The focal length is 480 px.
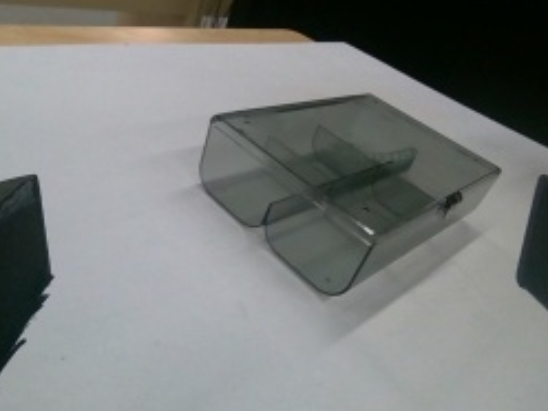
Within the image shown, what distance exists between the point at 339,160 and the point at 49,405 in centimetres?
26.8

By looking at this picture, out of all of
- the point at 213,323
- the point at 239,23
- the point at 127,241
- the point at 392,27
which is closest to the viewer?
the point at 213,323

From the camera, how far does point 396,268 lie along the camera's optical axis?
30.2cm

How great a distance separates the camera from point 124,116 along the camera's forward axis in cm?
34.8

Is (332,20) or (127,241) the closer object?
(127,241)

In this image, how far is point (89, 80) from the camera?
37.6 cm

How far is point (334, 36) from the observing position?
1367 millimetres

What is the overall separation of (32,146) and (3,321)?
23.9cm

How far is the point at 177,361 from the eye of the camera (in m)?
0.197

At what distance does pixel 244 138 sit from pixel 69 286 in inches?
4.81

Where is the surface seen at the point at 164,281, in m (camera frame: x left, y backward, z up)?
(0.053, -0.230, -0.037)

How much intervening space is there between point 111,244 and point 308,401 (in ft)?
0.390

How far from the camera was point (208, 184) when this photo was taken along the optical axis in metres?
0.300

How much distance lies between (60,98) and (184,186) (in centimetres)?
12.7

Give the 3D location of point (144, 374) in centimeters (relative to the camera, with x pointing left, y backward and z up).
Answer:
(5.1, -18.7, -6.6)

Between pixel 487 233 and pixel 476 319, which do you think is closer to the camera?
pixel 476 319

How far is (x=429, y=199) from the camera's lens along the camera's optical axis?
38.4 centimetres

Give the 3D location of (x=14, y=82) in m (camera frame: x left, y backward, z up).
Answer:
(0.194, -0.336, 0.091)

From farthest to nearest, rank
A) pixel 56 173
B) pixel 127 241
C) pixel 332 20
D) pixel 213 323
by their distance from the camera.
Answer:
pixel 332 20
pixel 56 173
pixel 127 241
pixel 213 323

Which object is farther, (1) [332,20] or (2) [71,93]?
(1) [332,20]

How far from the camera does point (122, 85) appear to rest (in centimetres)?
38.7

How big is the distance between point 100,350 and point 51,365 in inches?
0.76

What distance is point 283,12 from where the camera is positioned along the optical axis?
1.485 meters
